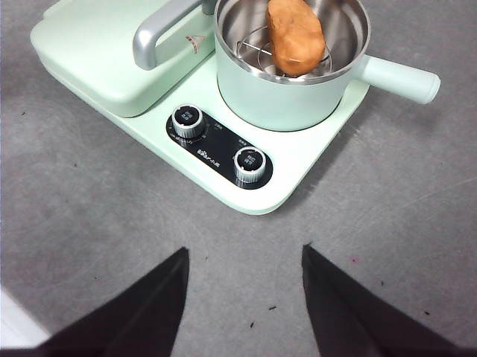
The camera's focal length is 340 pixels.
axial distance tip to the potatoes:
10.2 inches.
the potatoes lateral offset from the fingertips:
Right 2.0 inches.
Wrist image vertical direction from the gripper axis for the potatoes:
Up.
